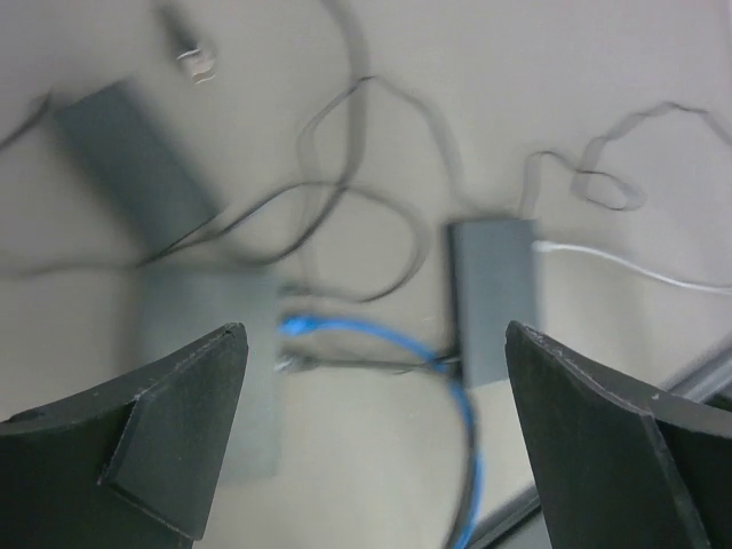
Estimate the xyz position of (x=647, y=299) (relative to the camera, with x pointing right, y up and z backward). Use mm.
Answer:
(362, -31, -581)

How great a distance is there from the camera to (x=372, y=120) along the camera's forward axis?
40.6cm

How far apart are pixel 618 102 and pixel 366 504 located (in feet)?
1.790

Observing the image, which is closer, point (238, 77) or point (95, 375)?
point (95, 375)

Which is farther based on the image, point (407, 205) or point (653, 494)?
point (407, 205)

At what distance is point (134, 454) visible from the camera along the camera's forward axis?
0.082 meters

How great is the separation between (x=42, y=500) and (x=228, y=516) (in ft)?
1.131

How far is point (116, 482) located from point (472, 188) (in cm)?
42.6

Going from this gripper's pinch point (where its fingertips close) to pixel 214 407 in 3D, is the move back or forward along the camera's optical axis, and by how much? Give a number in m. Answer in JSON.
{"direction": "back", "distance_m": 0.028}

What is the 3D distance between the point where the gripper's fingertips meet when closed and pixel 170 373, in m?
0.068

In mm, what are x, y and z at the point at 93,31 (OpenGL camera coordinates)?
(-197, 172, -312)

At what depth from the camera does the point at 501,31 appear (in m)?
0.468

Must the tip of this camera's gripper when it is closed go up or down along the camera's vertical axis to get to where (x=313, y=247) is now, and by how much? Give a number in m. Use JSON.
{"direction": "up", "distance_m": 0.043}

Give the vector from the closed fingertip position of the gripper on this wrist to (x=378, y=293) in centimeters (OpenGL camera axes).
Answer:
(0.5, 0.3, -26.2)

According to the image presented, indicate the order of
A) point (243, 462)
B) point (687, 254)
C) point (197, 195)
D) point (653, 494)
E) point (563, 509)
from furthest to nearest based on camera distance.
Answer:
point (687, 254), point (243, 462), point (197, 195), point (563, 509), point (653, 494)

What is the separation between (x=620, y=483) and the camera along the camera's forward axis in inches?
3.09

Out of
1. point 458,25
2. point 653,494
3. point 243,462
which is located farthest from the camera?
point 458,25

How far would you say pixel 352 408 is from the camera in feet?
1.320

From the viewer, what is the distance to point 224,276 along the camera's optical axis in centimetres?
35.1

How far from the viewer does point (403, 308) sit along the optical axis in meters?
0.423

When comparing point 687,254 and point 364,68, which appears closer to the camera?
point 364,68

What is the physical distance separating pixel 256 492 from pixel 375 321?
0.571 ft

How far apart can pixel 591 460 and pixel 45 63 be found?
1.264 ft

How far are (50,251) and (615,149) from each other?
0.594 meters

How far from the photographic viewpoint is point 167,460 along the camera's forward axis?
9.5 cm

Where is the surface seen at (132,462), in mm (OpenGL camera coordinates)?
(-44, -34, -81)

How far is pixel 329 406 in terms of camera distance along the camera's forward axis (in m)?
0.393
